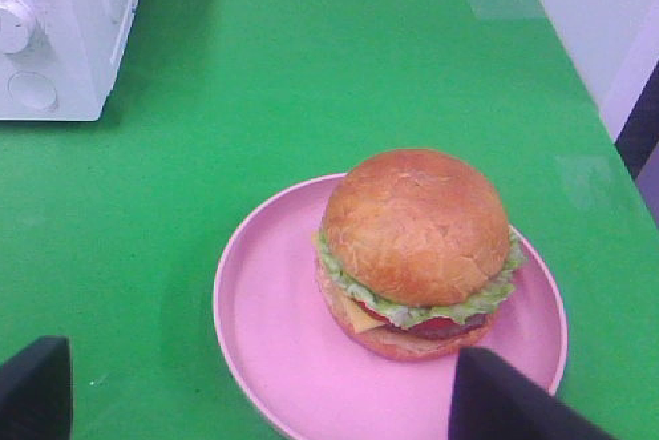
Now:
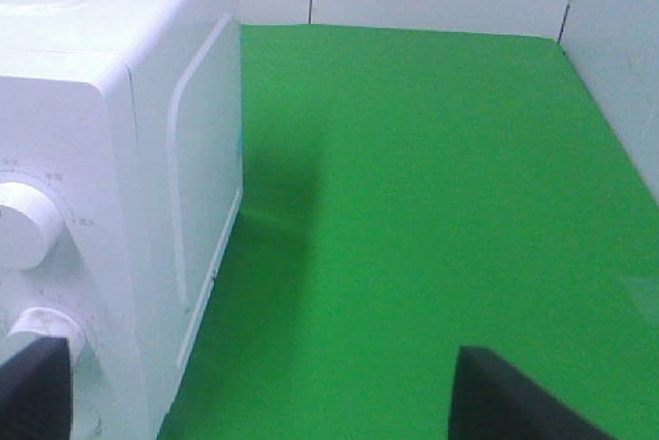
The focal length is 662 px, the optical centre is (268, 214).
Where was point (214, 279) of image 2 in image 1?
[134, 12]
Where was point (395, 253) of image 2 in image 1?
out of view
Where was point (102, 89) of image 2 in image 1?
out of view
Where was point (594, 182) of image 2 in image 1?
out of view
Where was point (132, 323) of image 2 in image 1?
[70, 2]
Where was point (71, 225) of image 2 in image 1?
out of view
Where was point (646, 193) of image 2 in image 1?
out of view
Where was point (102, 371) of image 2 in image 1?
[53, 49]
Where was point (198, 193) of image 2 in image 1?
out of view
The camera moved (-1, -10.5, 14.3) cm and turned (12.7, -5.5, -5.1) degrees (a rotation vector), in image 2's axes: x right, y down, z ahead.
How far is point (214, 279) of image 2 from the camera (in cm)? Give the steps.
Match in image 1: (134, 12)
Lens distortion: small
Without the rotation = (134, 12) rotated by (-12.7, 5.5, 5.1) degrees = (215, 158)
Disparity in y = 158 − 279 = -121 px
Pixels from centre = 158 − 214 = -56 px
Depth = (focal length × move down − pixels from centre × move ahead) ÷ disparity = (662 × (-10.5) − (-56) × 14.3) ÷ (-121) = (-6951 − (-800.8)) ÷ (-121) = -6150.2 ÷ (-121) = 50.8 cm
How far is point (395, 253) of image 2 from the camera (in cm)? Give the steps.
Match in image 1: out of view, so can't triangulate
Estimated depth ≈ 56.1 cm
